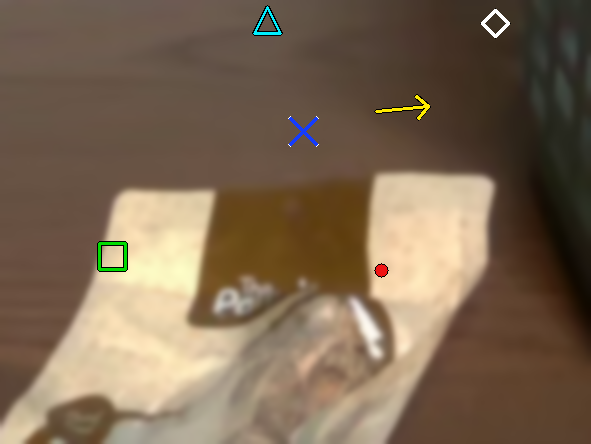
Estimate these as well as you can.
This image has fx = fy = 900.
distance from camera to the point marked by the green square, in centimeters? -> 37.0 centimetres
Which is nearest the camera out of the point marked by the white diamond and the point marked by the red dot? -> The point marked by the red dot
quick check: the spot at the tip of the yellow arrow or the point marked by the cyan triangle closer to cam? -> The spot at the tip of the yellow arrow
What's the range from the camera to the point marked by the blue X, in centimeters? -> 46.1 centimetres
